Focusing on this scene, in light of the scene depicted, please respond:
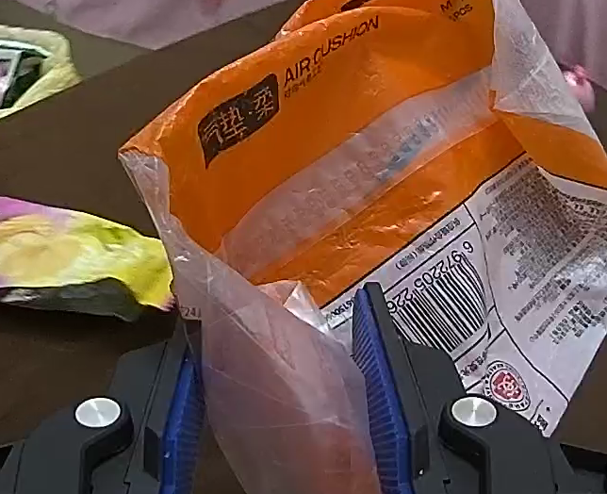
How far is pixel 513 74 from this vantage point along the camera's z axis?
15.7 cm

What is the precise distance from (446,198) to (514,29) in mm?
56

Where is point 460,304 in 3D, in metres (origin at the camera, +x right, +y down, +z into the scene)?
(0.039, 0.015, 0.143)

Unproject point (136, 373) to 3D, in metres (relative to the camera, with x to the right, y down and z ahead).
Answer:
(-0.027, 0.021, 0.093)

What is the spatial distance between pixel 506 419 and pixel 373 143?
0.277ft

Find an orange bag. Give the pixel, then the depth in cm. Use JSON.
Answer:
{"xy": [374, 185], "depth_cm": 14.5}

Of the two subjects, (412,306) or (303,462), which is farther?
(412,306)

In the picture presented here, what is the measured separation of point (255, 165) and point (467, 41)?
7.3cm

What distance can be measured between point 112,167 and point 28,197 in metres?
0.050

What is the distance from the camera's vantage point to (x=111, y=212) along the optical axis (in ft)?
0.933

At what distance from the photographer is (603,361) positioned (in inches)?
10.17

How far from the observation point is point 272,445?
0.100 m

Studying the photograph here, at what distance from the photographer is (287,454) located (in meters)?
0.099

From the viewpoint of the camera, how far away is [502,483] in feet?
0.222

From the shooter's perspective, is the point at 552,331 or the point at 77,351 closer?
the point at 552,331

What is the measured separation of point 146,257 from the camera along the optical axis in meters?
0.238

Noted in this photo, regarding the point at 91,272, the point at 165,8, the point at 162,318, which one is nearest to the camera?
the point at 91,272

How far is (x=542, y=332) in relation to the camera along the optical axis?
0.493 feet
